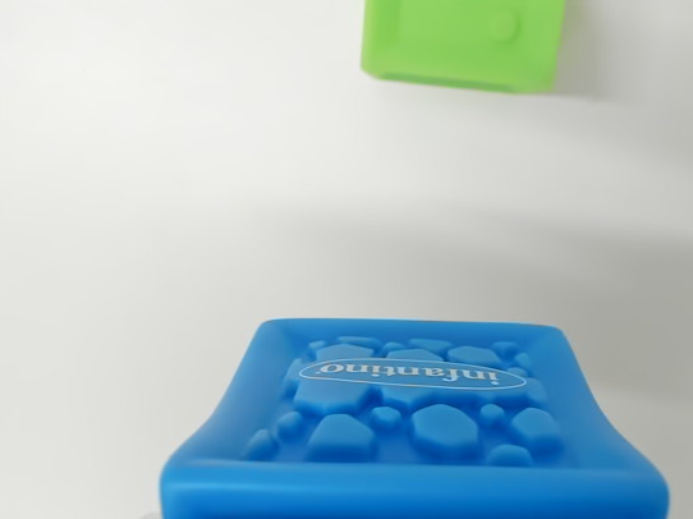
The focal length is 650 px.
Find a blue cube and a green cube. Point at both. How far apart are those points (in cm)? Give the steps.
Blue cube: at (504, 505), depth ≈ 7.3 cm
Green cube: at (485, 42), depth ≈ 18.0 cm
Gap across the image ≈ 9.6 cm
Depth gap = 18.0 - 7.3 = 10.7 cm
Total distance = sqrt(gap across the image^2 + depth gap^2) = sqrt(9.6^2 + 10.7^2) = 14.4 cm
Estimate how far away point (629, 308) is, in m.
0.253
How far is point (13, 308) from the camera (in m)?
0.253
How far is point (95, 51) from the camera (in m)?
0.227
